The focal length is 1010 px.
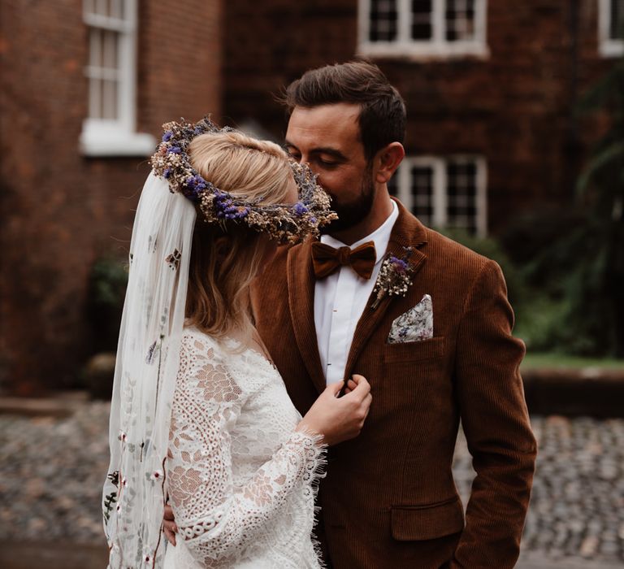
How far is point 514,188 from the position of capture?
15.4 m

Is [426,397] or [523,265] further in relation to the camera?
[523,265]

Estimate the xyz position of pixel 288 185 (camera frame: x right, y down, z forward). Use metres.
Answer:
(-0.06, -0.24, 2.46)

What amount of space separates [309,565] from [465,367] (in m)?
0.64

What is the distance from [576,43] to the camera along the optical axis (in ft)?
49.3

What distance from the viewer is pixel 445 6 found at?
50.4ft

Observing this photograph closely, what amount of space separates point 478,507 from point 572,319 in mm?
8320

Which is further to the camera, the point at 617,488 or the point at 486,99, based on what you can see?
the point at 486,99

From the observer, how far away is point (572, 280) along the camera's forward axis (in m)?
10.5

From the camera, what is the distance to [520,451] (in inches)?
104

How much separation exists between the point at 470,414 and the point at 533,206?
12.3m

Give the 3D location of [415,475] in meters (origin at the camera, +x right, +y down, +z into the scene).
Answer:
(0.27, 0.50, 2.66)

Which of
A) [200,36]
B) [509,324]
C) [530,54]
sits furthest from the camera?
[530,54]

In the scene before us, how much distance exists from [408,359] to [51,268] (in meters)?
7.70

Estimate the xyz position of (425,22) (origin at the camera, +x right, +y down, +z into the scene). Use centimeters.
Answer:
(174, -401, 1548)

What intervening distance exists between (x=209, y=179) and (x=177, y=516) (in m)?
0.78

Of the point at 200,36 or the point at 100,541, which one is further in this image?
the point at 200,36

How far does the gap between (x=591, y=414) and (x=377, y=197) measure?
20.1 ft

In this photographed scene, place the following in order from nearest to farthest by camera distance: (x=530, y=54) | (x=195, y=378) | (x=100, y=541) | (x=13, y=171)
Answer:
(x=195, y=378)
(x=100, y=541)
(x=13, y=171)
(x=530, y=54)

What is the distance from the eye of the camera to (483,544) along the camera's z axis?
262cm

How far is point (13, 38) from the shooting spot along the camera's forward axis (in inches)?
362

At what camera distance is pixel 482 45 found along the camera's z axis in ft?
50.3

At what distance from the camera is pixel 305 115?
2.76 m
